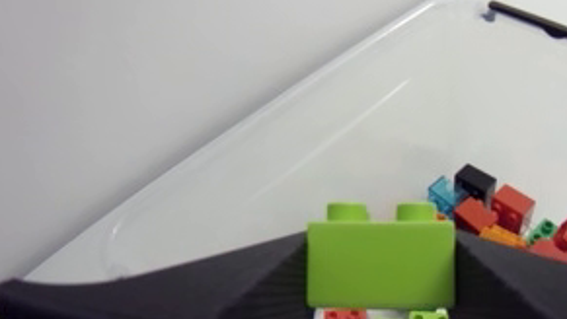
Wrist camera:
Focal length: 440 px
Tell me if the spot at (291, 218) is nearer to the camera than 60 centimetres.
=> yes
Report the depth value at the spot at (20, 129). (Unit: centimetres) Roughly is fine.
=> 41 centimetres
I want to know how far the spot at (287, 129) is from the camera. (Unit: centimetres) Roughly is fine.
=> 25 centimetres
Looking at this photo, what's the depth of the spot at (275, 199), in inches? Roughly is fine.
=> 11 inches
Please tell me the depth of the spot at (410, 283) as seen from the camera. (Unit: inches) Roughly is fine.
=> 3 inches
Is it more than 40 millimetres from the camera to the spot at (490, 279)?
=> yes
